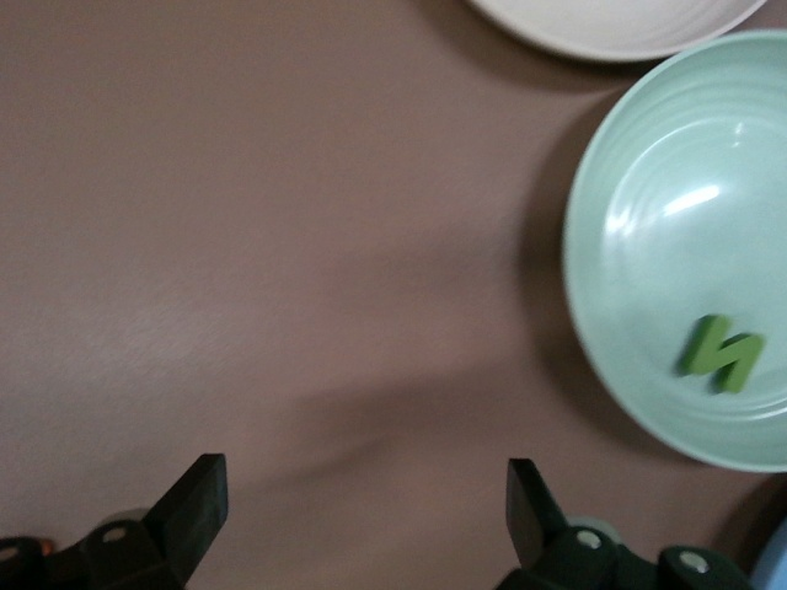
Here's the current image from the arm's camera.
lateral offset of the green n-shaped letter from the gripper fingers?
Answer: Right by 156 millimeters
Which direction, left or right, aligns the end effector with the mint green plate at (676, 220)?
Answer: Right
Forward distance along the tool axis, fingertips to the mint green plate?
Answer: About 77 millimeters
Would a 100 millimeters advance of the TCP along its approach vector fall short of the green n-shaped letter? (Y/N)
Answer: N
